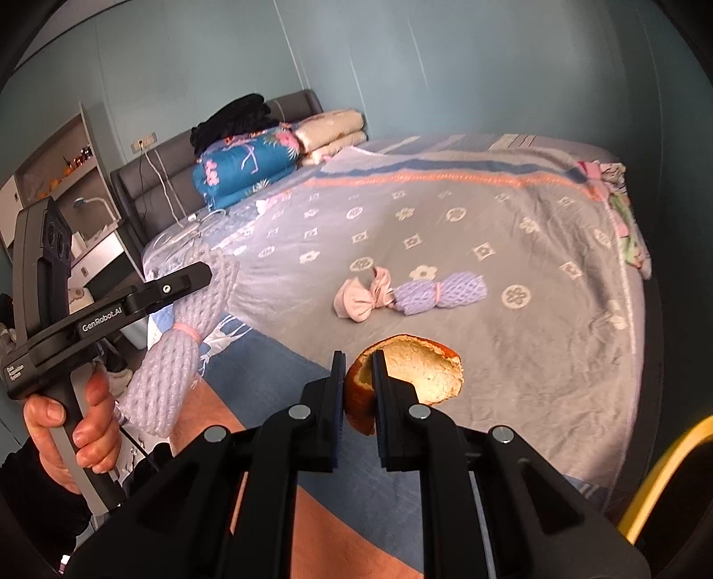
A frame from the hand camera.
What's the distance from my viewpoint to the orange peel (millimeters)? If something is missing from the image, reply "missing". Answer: Around 124 millimetres.
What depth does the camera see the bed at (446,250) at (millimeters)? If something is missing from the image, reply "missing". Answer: Approximately 474 millimetres.
